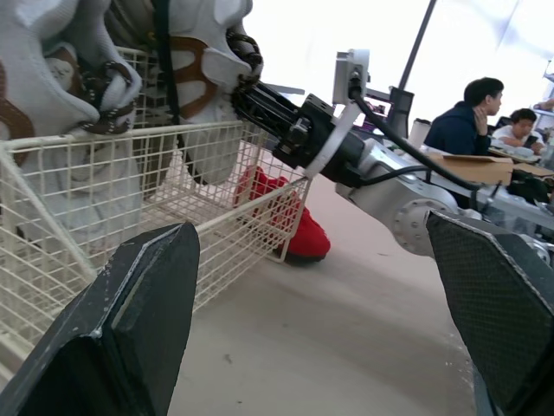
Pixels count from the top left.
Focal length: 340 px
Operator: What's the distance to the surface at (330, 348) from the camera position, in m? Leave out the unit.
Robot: 0.291
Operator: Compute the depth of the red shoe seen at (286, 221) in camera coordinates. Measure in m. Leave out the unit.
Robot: 0.387
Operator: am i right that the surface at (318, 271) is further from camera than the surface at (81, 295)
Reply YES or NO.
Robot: YES.
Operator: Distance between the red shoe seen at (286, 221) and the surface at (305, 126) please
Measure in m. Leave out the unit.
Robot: 0.126
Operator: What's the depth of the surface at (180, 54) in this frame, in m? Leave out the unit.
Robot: 0.255
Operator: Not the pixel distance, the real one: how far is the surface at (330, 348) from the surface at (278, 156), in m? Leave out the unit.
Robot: 0.174
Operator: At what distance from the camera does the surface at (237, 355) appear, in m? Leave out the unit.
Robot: 0.261
